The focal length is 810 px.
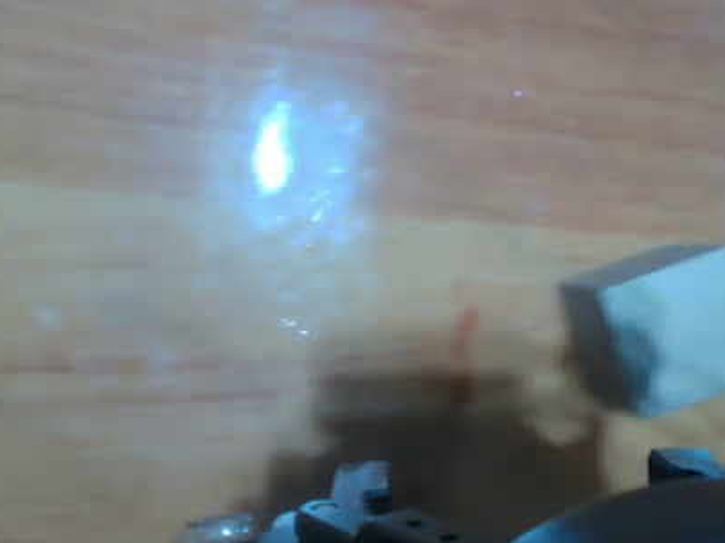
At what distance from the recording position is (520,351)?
395 millimetres

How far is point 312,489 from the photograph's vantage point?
38.7 centimetres

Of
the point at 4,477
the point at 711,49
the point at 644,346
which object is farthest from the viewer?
the point at 711,49

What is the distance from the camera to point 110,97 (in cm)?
37.8

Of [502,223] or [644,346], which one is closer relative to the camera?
[644,346]

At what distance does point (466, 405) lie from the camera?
0.393m

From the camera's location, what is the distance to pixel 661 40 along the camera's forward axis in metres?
0.399

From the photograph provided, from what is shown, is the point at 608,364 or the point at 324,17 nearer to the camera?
the point at 608,364

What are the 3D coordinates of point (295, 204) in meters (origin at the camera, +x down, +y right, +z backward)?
(-0.032, -0.031, -0.385)

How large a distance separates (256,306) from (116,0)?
15.4cm

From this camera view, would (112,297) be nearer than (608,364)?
No

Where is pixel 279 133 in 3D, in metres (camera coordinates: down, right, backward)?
(-0.065, -0.039, -0.384)

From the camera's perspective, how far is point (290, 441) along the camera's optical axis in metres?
0.386

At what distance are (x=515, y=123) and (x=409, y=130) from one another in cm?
5.2

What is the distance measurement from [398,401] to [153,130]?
0.172 m

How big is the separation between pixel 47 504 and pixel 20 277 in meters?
0.105

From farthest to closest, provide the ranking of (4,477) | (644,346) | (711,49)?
(711,49)
(4,477)
(644,346)

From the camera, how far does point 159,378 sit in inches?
14.99

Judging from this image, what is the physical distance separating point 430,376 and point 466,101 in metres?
0.134

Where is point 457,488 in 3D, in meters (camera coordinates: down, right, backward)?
(0.105, 0.046, -0.393)

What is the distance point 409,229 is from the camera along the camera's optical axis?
39.0cm

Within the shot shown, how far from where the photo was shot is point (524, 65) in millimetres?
394

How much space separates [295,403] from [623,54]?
0.232 m
